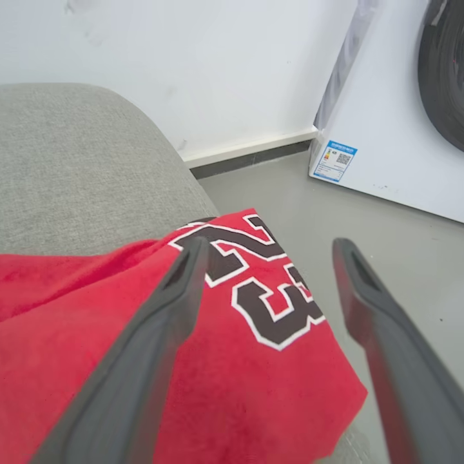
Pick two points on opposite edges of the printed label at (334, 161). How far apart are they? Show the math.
Real size ≈ 10.0 cm
Edges: (326, 179), (343, 145)
Size in pixels = √((343 − 326)² + (179 − 145)²) = 38 px
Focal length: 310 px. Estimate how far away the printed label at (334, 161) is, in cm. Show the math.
Depth = focal length × real size / size in pixels = 310 × 10.0 / 38 = 81.6 cm
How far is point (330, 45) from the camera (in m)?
0.655
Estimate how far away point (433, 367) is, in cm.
6.2
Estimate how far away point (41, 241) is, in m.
0.186
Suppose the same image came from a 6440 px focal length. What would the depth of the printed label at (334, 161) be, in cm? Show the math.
Depth = focal length × real size / size in pixels = 6440 × 10.0 / 38 = 1694.7 cm
